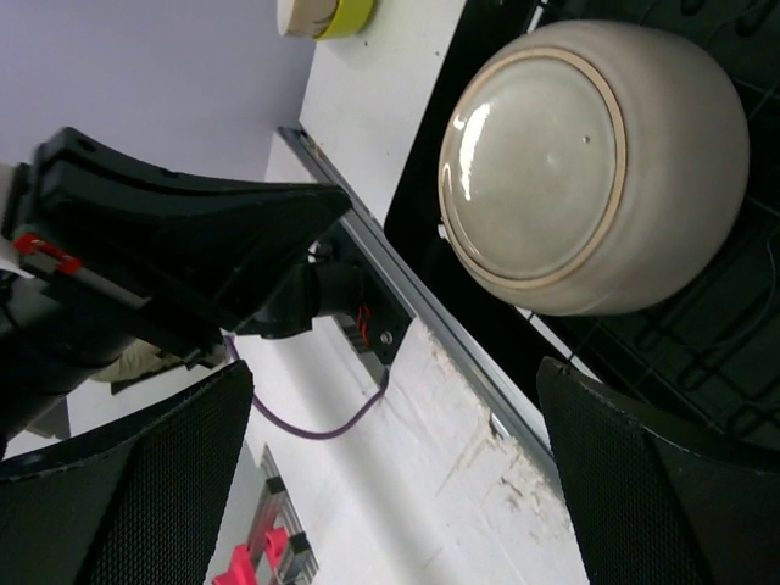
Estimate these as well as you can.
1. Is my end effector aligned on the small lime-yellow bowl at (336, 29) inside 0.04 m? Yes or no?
no
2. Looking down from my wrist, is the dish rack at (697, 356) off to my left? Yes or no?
no
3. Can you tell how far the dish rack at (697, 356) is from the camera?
about 0.250 m
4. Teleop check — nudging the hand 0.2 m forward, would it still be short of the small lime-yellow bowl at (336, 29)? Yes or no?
yes
